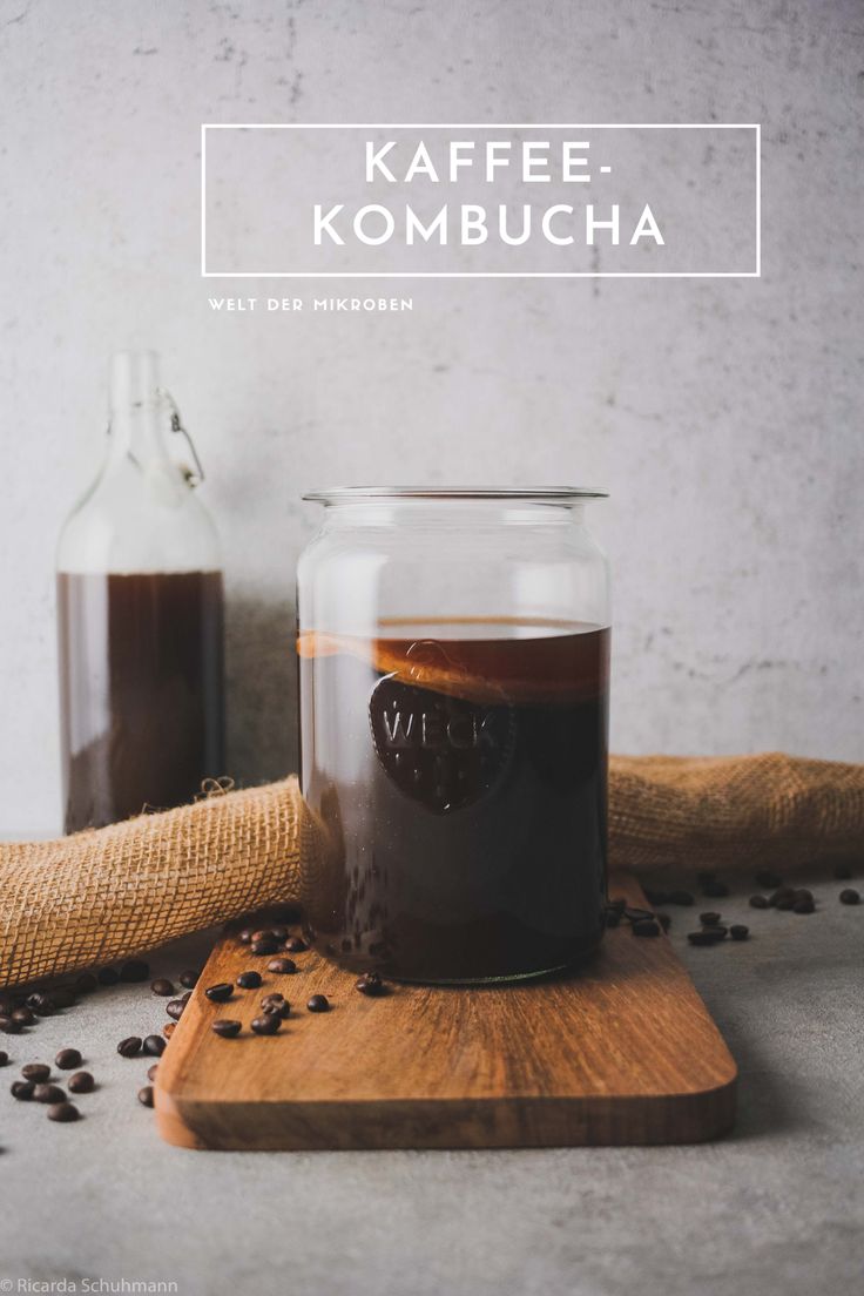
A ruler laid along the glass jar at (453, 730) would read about 0.185m.
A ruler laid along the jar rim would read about 0.115m.
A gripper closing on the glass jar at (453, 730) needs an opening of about 0.115m.
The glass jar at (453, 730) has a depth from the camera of 0.659m.
